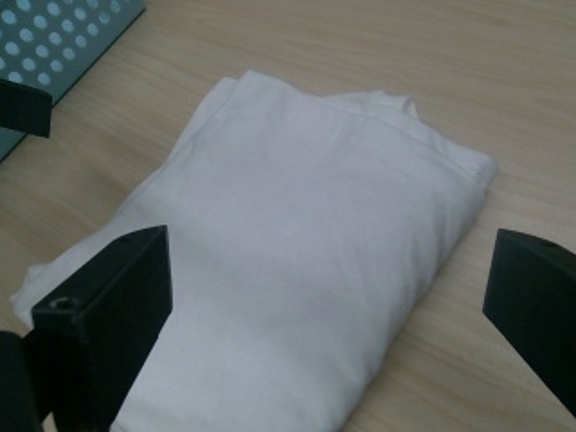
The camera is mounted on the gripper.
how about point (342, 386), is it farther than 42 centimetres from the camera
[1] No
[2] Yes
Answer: 1
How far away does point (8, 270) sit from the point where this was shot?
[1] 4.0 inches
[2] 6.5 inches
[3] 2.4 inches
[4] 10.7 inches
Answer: 4
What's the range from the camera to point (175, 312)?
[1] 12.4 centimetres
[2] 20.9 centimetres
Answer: 2
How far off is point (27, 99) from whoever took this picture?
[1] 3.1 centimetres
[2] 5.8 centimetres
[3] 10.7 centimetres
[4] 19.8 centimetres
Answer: 4
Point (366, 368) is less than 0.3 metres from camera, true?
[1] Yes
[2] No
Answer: 1
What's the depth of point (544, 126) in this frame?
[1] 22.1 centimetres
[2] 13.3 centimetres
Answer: 1
